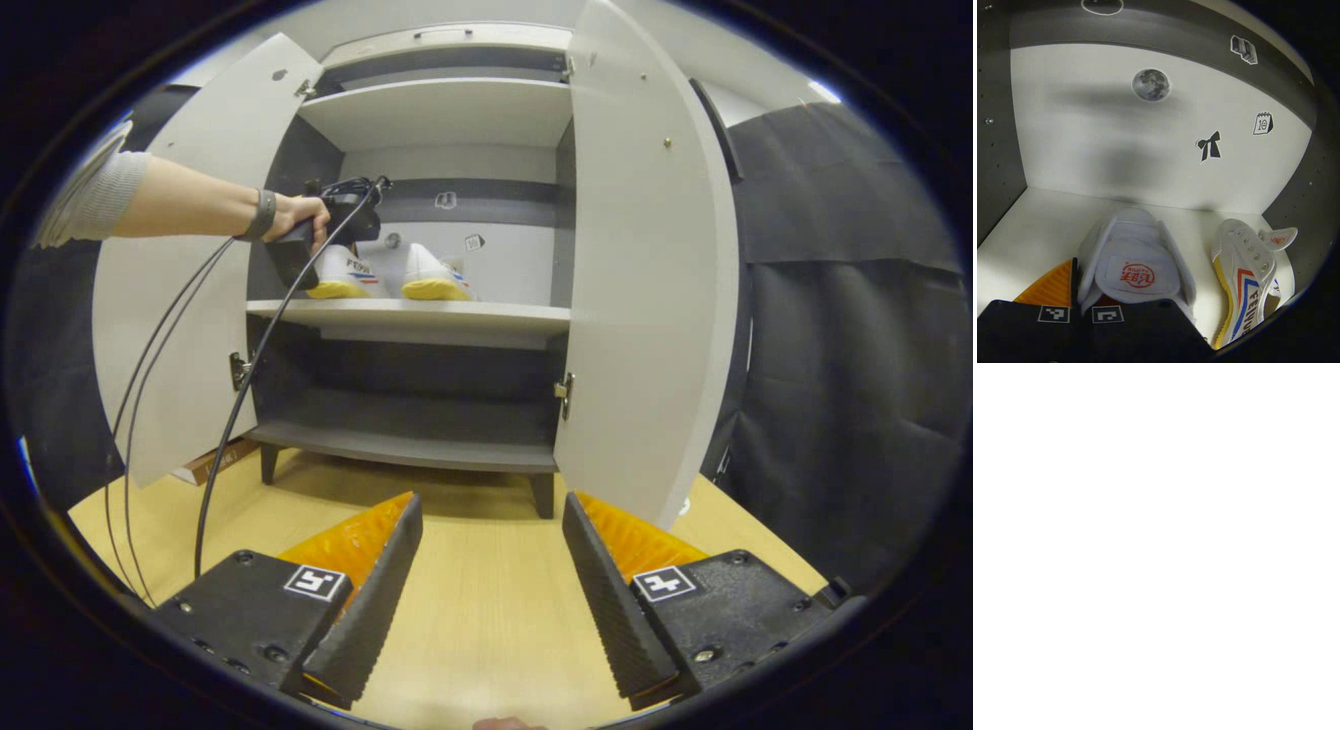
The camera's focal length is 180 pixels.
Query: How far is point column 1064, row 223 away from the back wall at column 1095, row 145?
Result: I'd say 118 mm.
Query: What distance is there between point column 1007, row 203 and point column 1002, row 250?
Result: My estimate is 79 mm.
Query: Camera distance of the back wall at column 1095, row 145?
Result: Its depth is about 201 mm.
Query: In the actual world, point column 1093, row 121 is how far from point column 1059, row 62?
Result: Close to 85 mm.
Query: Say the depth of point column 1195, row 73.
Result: Estimated at 156 mm.
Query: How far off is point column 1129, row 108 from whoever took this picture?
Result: The depth is 176 mm.
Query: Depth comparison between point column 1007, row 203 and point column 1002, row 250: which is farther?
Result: Point column 1007, row 203 sits farther back.
